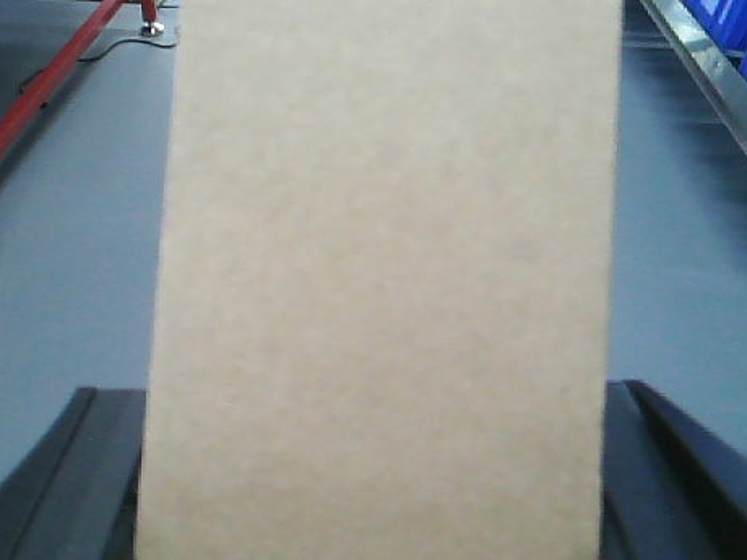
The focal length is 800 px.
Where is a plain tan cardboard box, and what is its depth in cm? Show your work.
Location: (388, 245)
Edges: (162, 235), (610, 255)
Size in the image = sqrt((610 - 162)**2 + (255 - 235)**2) = 448 px
Actual size ~ 4.5 cm
Distance from the camera = focal length * actual size / size in the image = 800 * 4.5 / 448 = 8.0 cm
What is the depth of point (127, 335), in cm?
160.2
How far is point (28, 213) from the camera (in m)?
1.910
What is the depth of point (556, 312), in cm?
8.0
